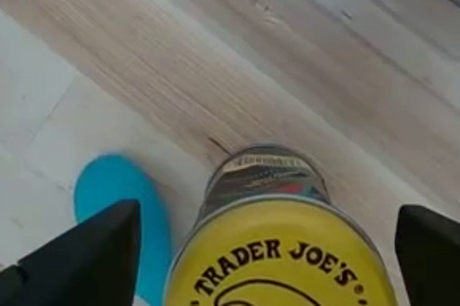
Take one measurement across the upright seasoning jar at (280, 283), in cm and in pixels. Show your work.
Actual span: about 4.0 cm
Opposite edges: (167, 283), (390, 283)
Apparent span = 390 - 167 = 223 px
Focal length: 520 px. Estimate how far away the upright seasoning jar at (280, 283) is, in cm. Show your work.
Distance from the camera = focal length * actual span / apparent span = 520 * 4.0 / 223 = 9.3 cm
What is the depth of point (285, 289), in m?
0.092
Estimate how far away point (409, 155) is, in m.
0.205
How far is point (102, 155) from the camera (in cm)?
21.2
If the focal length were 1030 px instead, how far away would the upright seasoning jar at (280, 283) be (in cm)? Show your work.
Distance from the camera = focal length * actual span / apparent span = 1030 * 4.0 / 223 = 18.5 cm
